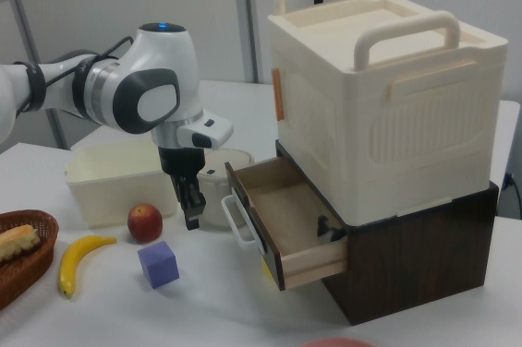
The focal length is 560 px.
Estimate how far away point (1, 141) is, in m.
0.63
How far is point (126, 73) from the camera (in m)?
0.75
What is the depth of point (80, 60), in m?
0.80
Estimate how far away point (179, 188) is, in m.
0.94
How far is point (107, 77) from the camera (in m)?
0.76
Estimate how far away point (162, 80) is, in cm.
76.9
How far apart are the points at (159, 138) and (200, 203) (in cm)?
12.6
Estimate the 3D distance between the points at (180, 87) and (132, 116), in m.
0.10
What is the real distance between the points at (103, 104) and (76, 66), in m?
0.09
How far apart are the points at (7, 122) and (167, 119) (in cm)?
27.8
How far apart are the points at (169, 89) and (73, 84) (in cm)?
13.7
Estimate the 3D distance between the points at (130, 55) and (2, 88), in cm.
21.5
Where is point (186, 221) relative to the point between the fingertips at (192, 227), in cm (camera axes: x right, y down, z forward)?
-1.0, -1.2, -1.6
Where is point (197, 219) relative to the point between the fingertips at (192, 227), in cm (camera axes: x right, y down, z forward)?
1.0, -1.5, -2.3
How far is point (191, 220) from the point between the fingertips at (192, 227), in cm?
3.0
